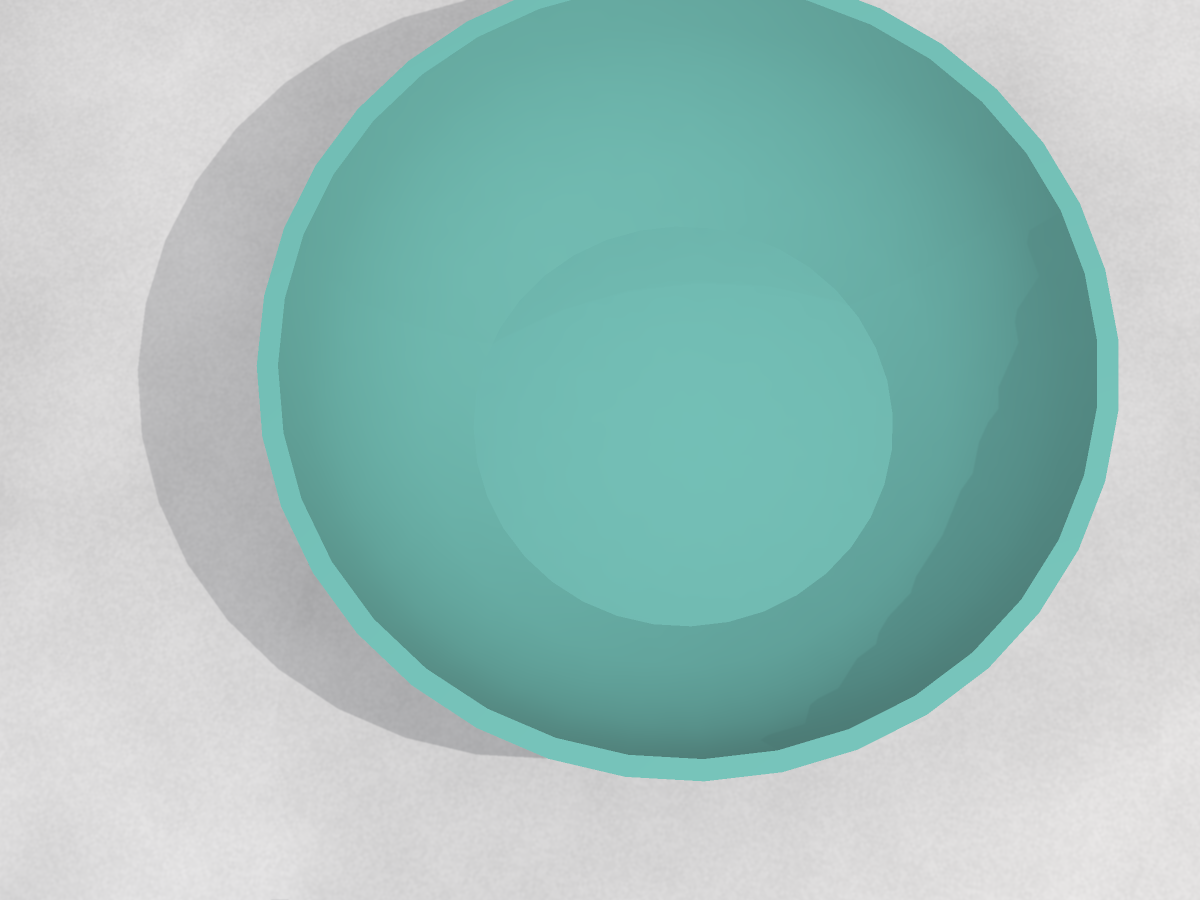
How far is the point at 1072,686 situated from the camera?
0.371m

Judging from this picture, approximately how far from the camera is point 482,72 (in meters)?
0.369

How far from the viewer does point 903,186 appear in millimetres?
376

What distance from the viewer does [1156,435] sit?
0.382 m

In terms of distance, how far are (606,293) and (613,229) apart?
1.0 cm

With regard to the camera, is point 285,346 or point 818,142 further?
point 818,142

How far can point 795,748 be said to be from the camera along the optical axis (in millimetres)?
332

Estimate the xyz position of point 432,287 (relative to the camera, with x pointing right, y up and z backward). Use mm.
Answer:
(-26, 25, -378)

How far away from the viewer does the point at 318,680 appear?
0.373 metres

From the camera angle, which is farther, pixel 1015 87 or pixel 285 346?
pixel 1015 87

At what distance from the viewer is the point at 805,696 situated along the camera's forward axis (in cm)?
35.2

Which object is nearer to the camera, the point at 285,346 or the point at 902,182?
the point at 285,346

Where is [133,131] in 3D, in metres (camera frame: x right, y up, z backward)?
(-0.075, 0.051, -0.400)

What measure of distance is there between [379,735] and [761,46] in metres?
0.118

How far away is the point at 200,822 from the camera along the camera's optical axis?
36.7cm

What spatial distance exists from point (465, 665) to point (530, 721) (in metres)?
0.015

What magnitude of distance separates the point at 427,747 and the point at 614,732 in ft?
0.127
